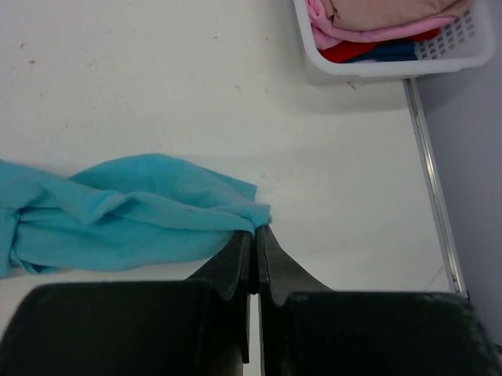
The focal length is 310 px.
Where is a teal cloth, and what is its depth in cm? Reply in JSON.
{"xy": [131, 211], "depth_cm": 34.2}
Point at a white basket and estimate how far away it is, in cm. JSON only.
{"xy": [464, 45], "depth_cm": 42.2}
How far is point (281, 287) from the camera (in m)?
0.077
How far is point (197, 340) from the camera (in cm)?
3.5
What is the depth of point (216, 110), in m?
0.432
